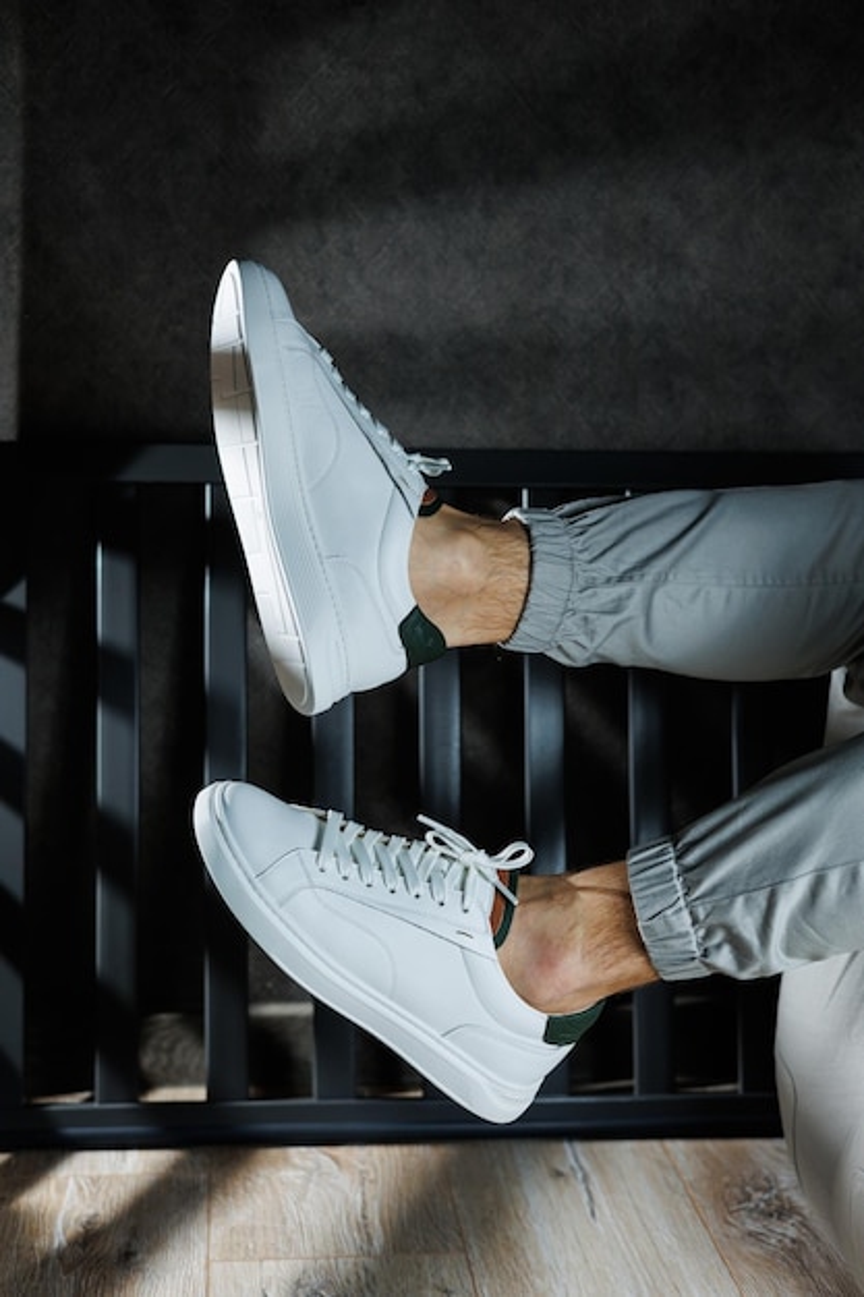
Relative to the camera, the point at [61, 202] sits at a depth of 180.4 centimetres.
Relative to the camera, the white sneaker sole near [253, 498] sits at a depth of 140.0 centimetres.
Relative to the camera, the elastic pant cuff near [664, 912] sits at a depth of 132.8 centimetres.
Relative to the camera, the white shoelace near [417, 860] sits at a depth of 140.2 centimetres.
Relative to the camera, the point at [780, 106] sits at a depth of 186.1 centimetres.
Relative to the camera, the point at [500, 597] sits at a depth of 142.5 centimetres.
